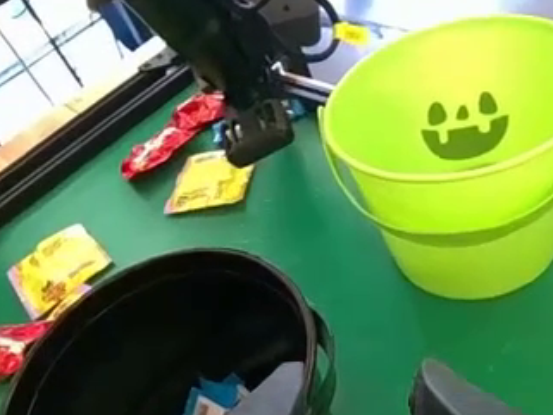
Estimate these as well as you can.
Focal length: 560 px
<question>Which half of the photo, left or right, would you crop off to get rid of the yellow Sour Patch packet near (69, 257)?</question>
<answer>Left.</answer>
<question>Holding the gripper still, which way must the yellow Sour Patch packet near (69, 257) be shifted, left or right as the camera sees it, to end up at the gripper?</question>
<answer>Right.</answer>
